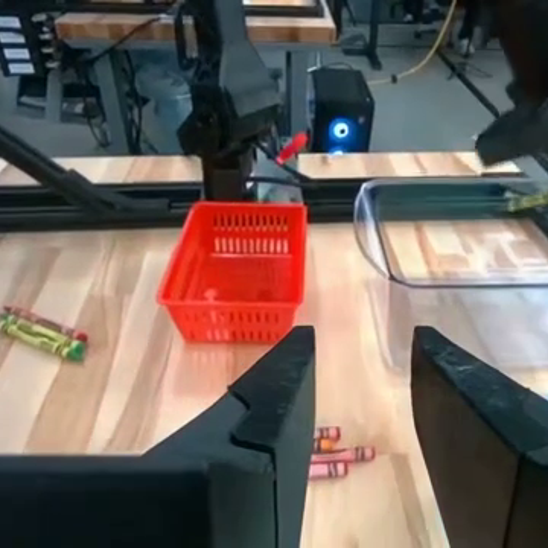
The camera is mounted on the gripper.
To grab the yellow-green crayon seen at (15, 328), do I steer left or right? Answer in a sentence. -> To bring the tool in line with the yellow-green crayon seen at (15, 328), nudge it left.
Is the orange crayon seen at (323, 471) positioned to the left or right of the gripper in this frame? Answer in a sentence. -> Aligning the TCP with the orange crayon seen at (323, 471) requires a shift to the left.
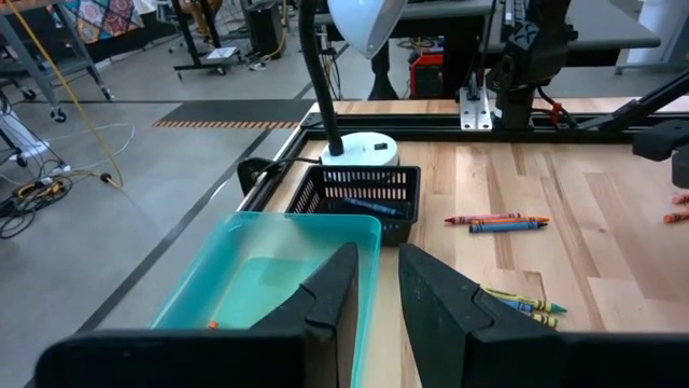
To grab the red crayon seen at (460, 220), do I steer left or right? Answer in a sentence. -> To bring the tool in line with the red crayon seen at (460, 220), nudge it right.
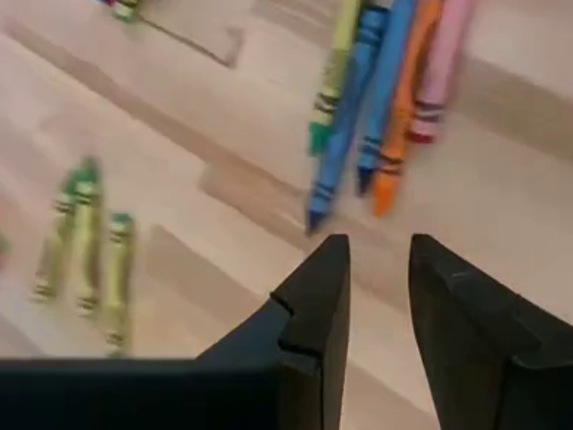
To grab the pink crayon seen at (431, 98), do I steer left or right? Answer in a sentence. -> To bring the tool in line with the pink crayon seen at (431, 98), nudge it right.
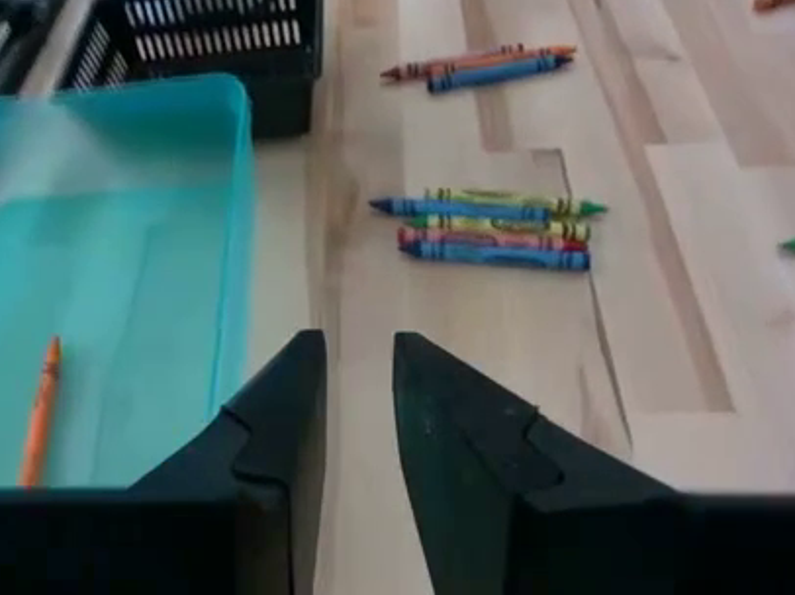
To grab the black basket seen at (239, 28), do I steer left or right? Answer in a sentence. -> To bring the tool in line with the black basket seen at (239, 28), nudge it left.
